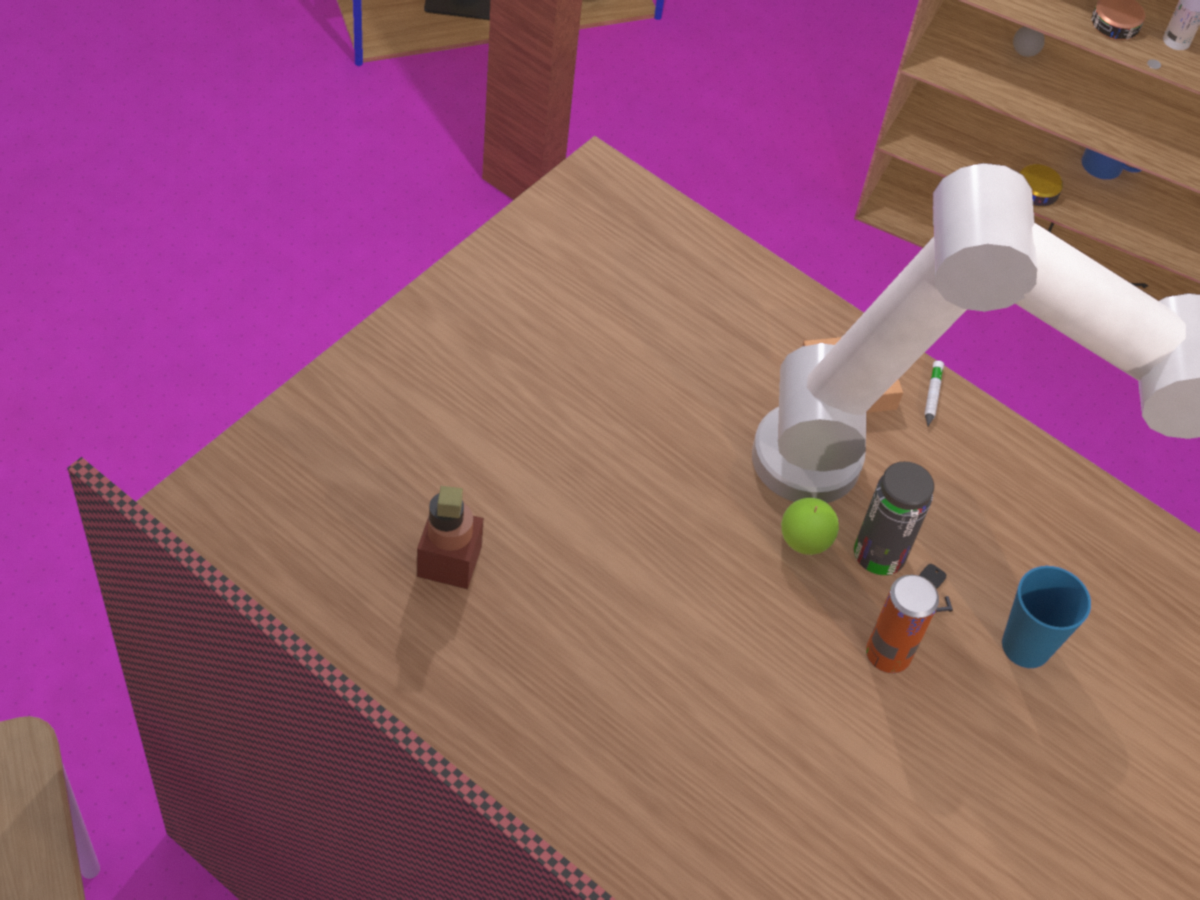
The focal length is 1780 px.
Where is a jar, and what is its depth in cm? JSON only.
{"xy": [894, 518], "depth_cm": 197.6}
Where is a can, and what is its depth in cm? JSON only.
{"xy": [902, 623], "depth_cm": 191.2}
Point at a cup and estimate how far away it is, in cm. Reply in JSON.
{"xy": [1051, 607], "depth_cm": 201.5}
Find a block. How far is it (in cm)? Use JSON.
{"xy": [449, 501], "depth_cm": 192.2}
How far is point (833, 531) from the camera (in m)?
2.050
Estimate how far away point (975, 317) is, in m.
3.455
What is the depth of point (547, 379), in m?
2.201
